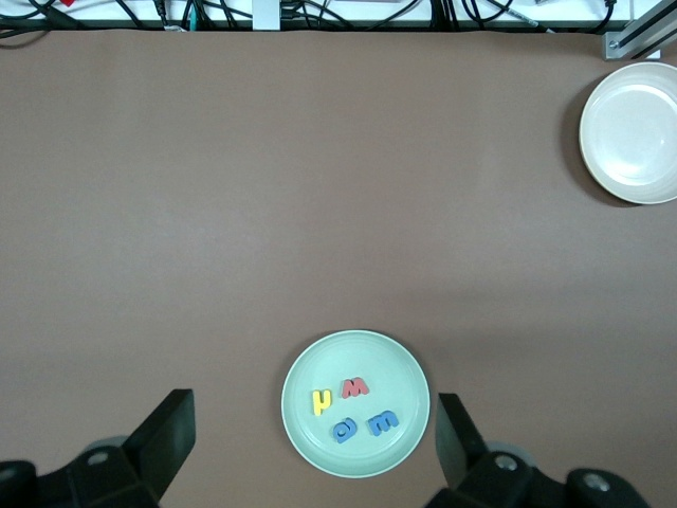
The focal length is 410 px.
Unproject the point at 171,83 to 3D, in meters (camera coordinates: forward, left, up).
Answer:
(0.570, 0.238, 0.246)

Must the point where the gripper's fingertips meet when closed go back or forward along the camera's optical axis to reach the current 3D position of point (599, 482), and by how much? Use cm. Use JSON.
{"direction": "back", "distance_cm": 7.0}

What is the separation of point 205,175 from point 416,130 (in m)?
0.303

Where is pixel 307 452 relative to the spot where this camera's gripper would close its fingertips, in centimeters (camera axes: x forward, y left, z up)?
(38.5, 3.6, -19.9)

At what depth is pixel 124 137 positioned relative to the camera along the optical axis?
56.6 centimetres

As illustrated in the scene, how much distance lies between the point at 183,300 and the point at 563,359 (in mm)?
546

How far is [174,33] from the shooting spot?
571 mm

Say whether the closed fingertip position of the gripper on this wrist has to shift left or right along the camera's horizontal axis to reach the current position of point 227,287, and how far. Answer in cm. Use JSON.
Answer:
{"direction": "left", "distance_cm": 14.8}

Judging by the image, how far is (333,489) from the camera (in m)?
0.571

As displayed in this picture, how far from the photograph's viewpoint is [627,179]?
585 mm

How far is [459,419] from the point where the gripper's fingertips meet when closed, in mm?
61

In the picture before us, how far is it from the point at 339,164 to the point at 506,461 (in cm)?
51.0

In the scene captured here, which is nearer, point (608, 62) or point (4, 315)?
point (4, 315)

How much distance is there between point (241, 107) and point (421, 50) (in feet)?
0.884

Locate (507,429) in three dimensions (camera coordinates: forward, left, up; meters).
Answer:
(0.582, -0.236, -0.244)

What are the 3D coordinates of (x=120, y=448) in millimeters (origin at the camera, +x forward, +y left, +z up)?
(114, 62, -53)

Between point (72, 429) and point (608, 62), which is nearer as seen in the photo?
point (72, 429)

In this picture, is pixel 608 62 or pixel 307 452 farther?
pixel 608 62

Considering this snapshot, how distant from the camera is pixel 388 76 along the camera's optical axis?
0.583 meters

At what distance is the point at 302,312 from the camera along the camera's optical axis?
0.573m

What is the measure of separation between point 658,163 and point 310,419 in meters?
0.617

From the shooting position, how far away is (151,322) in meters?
0.565

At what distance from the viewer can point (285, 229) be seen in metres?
0.573

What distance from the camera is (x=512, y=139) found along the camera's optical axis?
0.588 meters

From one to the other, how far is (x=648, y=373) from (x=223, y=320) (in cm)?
61.7
